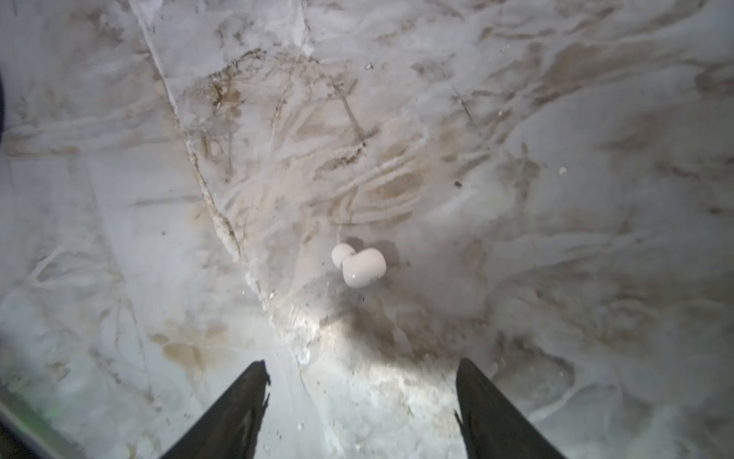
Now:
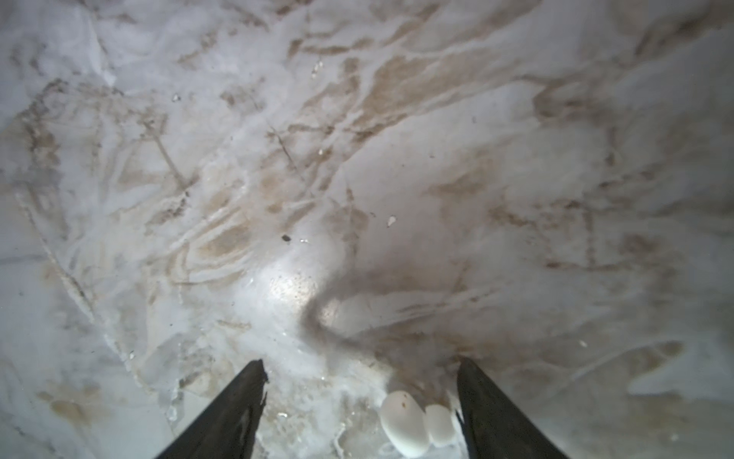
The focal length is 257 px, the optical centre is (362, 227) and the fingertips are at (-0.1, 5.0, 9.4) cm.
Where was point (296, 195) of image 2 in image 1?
[472, 148]
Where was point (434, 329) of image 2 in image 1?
[599, 268]
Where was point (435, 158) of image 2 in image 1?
[607, 120]
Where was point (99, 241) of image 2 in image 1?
[263, 184]
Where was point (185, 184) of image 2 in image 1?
[364, 136]
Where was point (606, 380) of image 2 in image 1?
out of view
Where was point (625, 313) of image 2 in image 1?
out of view
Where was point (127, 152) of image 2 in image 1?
[311, 108]
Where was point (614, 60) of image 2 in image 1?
out of view
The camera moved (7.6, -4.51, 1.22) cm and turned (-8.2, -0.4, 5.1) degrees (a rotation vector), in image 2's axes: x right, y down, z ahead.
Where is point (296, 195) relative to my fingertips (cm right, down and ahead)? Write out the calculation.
In image 1: (472, 148)
Lens distortion: small
With the camera's turn undone = (472, 148) rotated by (8.2, 0.4, -5.1) degrees = (471, 95)
Shift in x = 471 - 296 = 175 px
Pixels from centre = 471 - 362 = 109 px
Depth = (focal length · move right - pixels from centre · move ahead) / shift = (257 · 7.6 - 109 · 1.22) / 175 = (1953.2 - 132.98) / 175 = 1820.22 / 175 = 10.4 cm
Right of the camera = (x - centre x) · depth / focal length = (296 - 362) · 10.4 / 257 = -2.7 cm
Down from the camera = (y - centre y) · depth / focal length = (195 - 227) · 10.4 / 257 = -1.3 cm
From the fingertips = (right, down, depth) - fingertips = (-2.7, -1.3, 10.4) - (-0.1, 5.0, 9.4) = (-2.6, -6.3, 1.0) cm
Between the fingers? no
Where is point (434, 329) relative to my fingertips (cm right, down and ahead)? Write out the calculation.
In image 1: (599, 268)
Lens distortion: small
With the camera's turn undone = (599, 268) rotated by (8.2, 0.4, -5.1) degrees = (602, 210)
Shift in x = 602 - 434 = 168 px
Pixels from centre = 602 - 362 = 240 px
Depth = (focal length · move right - pixels from centre · move ahead) / shift = (257 · 7.6 - 240 · 1.22) / 168 = (1953.2 - 292.8) / 168 = 1660.4 / 168 = 9.9 cm
Right of the camera ≈ 2.8 cm
Down from the camera ≈ 3.7 cm
From the fingertips = (right, down, depth) - fingertips = (2.8, 3.7, 9.9) - (-0.1, 5.0, 9.4) = (2.9, -1.3, 0.5) cm
Between the fingers? maybe
